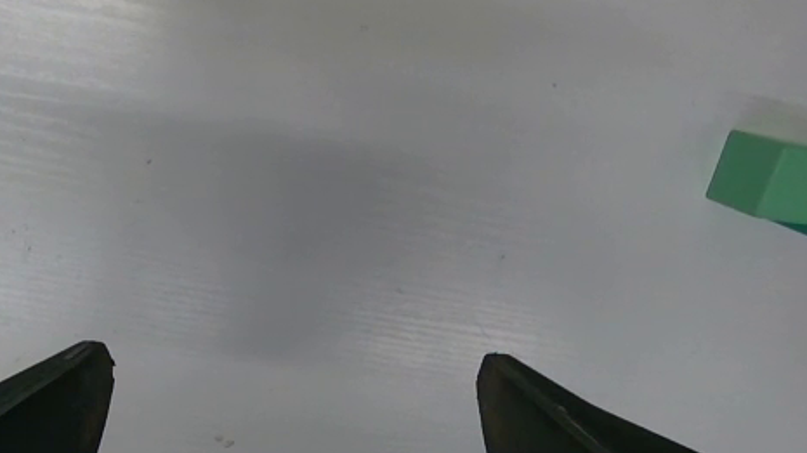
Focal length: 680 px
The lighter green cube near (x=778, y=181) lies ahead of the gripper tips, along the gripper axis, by 117 mm.
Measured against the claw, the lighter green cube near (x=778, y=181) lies right.
